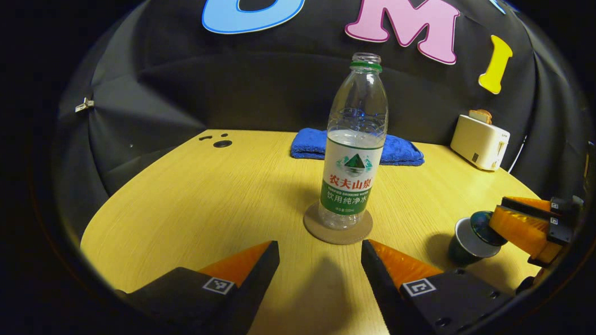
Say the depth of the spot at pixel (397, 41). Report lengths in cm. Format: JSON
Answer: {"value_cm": 31.5}
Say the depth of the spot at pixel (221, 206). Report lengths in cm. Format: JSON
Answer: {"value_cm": 26.2}
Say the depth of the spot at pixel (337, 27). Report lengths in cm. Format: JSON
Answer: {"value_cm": 31.6}
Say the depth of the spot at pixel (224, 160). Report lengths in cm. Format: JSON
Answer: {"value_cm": 39.9}
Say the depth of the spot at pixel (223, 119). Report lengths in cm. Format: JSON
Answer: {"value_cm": 54.4}
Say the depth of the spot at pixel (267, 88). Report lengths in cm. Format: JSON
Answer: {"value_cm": 46.1}
